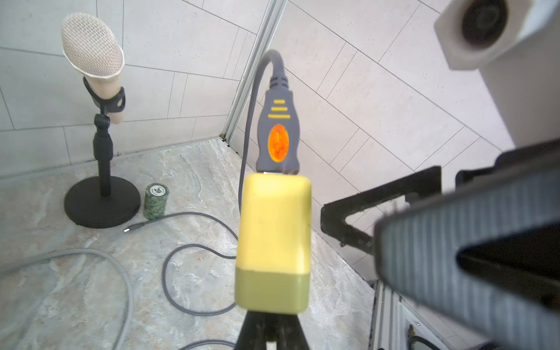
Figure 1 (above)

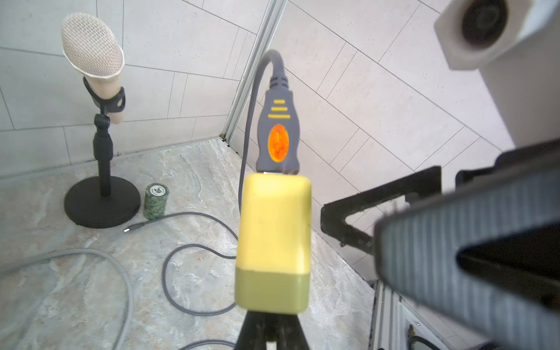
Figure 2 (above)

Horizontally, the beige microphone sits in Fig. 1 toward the left.
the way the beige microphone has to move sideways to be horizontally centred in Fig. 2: right.
